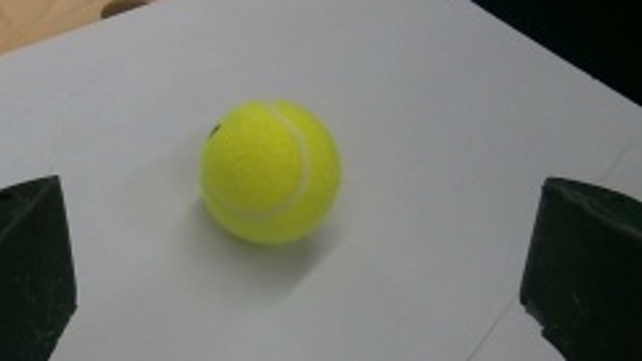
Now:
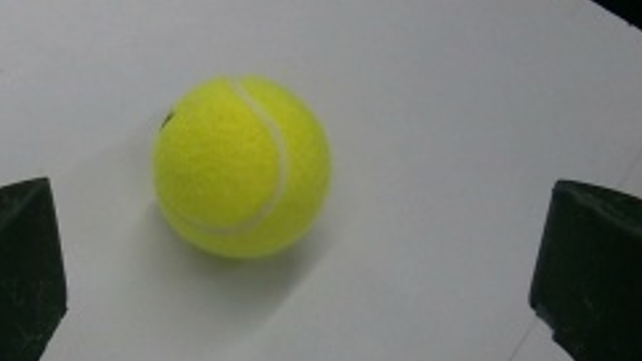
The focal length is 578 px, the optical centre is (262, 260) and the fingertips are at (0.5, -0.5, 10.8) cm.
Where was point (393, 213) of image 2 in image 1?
[392, 218]
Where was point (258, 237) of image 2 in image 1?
[285, 222]
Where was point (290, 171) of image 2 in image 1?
[311, 170]
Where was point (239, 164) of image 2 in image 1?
[272, 162]
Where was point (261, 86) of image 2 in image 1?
[289, 106]
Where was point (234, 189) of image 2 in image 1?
[268, 182]
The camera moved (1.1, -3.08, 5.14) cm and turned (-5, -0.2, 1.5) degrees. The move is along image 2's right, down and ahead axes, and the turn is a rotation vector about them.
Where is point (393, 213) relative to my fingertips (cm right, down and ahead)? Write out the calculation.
Match in image 1: (392, 218)
Lens distortion: small
Corrected for the turn = (392, 218) rotated by (5, 0.2, -1.5) degrees = (394, 163)
Parallax in y = 163 − 213 = -50 px
Pixels from centre = 163 − 260 = -97 px
Depth = (focal length × move down − pixels from centre × move ahead) / parallax = (578 × (-3.08) − (-97) × 5.14) / (-50) = (-1780.24 − (-498.58)) / (-50) = -1281.66 / (-50) = 25.6 cm
Right of the camera = (x − centre x) × depth / focal length = (393 − 262) × 25.6 / 578 = 5.8 cm
Down from the camera = (y − centre y) × depth / focal length = (213 − 260) × 25.6 / 578 = -2.1 cm
From the fingertips = (right, down, depth) − fingertips = (5.8, -2.1, 25.6) − (0.5, -0.5, 10.8) = (5.3, -1.6, 14.8) cm
If I closed now, would that point be between the fingertips? no
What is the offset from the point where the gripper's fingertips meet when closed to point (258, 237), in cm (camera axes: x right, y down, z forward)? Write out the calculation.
Match in image 1: (285, 222)
Lens distortion: small
Corrected for the turn = (285, 222) rotated by (5, 0.2, -1.5) degrees = (286, 170)
Parallax in y = 170 − 237 = -67 px
Pixels from centre = 170 − 260 = -90 px
Depth = (focal length × move down − pixels from centre × move ahead) / parallax = (578 × (-3.08) − (-90) × 5.14) / (-67) = (-1780.24 − (-462.6)) / (-67) = -1317.64 / (-67) = 19.7 cm
Right of the camera = (x − centre x) × depth / focal length = (258 − 262) × 19.7 / 578 = -0.1 cm
Down from the camera = (y − centre y) × depth / focal length = (237 − 260) × 19.7 / 578 = -0.8 cm
From the fingertips = (right, down, depth) − fingertips = (-0.1, -0.8, 19.7) − (0.5, -0.5, 10.8) = (-0.6, -0.3, 8.9) cm
If I closed now, would that point be between the fingertips? no
